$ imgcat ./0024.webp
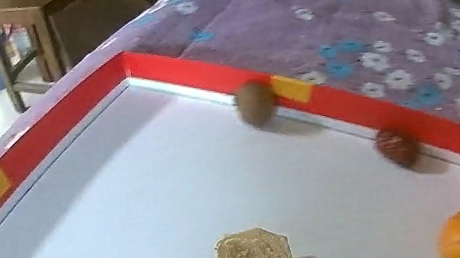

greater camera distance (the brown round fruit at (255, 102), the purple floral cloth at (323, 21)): purple floral cloth
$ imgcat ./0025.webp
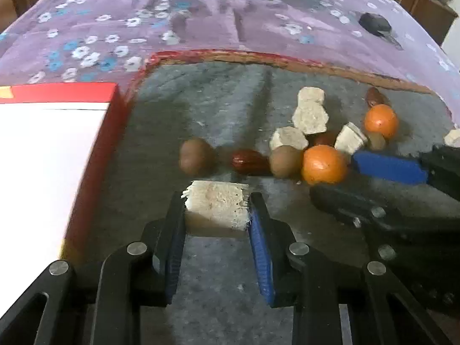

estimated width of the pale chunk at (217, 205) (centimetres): 2.6
